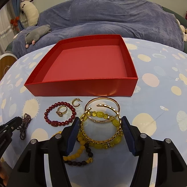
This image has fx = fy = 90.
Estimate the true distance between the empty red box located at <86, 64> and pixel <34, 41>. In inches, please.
roughly 41.3 in

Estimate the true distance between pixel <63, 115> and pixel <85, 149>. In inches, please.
roughly 3.0 in

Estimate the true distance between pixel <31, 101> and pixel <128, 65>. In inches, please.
roughly 10.0 in

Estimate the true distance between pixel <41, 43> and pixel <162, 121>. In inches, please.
roughly 45.6 in

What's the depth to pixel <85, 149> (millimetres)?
roughly 117 mm

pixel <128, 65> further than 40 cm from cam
no

